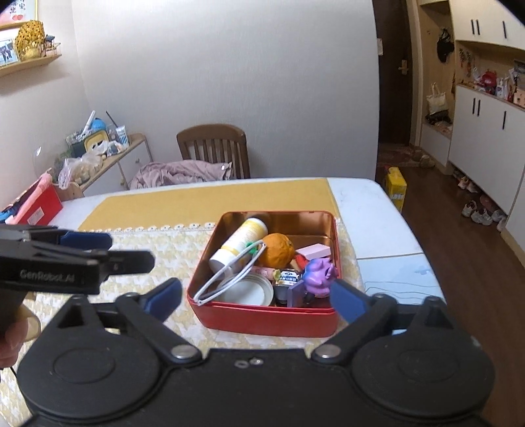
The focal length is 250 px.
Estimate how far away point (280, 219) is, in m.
0.41
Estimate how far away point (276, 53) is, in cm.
95.5
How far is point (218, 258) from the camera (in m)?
0.34
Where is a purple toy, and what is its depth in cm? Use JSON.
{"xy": [320, 273], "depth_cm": 29.1}
